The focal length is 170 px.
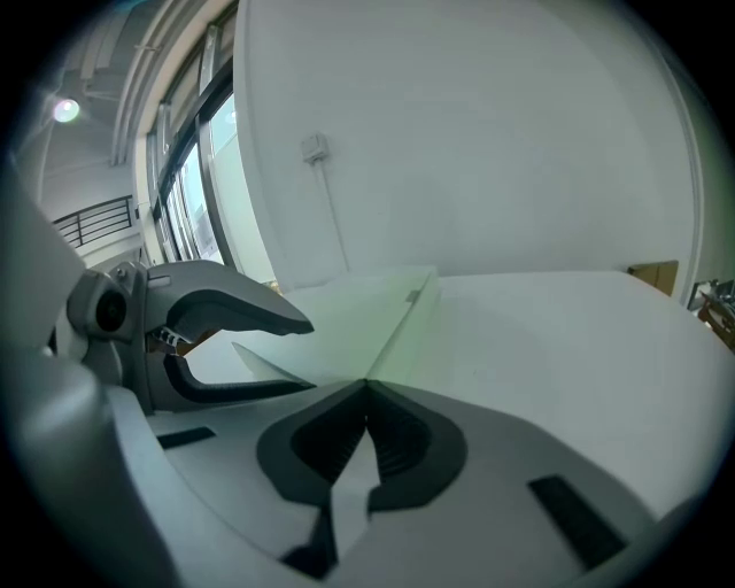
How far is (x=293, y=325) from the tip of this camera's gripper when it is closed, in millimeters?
57

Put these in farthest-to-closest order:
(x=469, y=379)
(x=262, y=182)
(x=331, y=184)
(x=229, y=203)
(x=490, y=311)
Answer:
(x=229, y=203)
(x=262, y=182)
(x=331, y=184)
(x=490, y=311)
(x=469, y=379)

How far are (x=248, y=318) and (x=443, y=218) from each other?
0.52 meters

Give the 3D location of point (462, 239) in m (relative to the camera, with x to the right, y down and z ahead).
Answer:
(0.270, -0.159, 0.464)

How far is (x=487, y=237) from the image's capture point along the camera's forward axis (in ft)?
1.43

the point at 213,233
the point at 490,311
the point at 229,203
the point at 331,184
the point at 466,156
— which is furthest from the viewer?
the point at 213,233

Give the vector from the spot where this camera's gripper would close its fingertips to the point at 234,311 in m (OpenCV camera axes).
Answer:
(-0.079, -0.041, -0.014)

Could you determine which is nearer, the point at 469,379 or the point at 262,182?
the point at 469,379

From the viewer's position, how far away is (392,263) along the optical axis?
0.57 m

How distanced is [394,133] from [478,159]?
25.0 cm

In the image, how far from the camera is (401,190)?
466 millimetres

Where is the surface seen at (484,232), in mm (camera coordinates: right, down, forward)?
(328, -177, 434)

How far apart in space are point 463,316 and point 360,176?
0.50 m

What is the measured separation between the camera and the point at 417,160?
0.42 m

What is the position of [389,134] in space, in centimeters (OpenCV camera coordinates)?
(5.7, -46.8, 40.4)

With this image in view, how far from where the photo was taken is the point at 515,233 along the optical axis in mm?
403

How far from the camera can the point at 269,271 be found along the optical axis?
4.089ft

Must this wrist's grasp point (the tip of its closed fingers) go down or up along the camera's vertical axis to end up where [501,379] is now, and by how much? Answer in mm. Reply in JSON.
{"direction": "down", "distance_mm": 42}

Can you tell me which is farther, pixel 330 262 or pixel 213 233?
pixel 213 233

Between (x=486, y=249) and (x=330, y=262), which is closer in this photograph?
(x=486, y=249)

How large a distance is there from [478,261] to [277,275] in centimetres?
79.7

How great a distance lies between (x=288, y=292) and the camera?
0.74 m

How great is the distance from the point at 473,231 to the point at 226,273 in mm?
552

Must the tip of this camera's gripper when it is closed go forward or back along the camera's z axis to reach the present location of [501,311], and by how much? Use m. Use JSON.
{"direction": "forward", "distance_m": 0.149}

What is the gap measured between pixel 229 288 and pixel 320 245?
573 mm

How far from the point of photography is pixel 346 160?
18.67 inches

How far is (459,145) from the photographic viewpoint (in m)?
0.36
